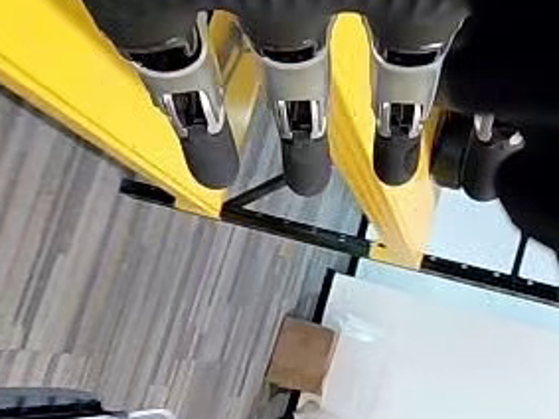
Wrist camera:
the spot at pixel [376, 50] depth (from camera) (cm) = 14.6
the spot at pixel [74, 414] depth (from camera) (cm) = 40.2
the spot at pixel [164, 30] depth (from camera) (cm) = 11.5
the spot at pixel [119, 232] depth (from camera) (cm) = 108.5
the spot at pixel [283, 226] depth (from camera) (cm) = 102.3
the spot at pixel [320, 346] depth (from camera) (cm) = 186.4
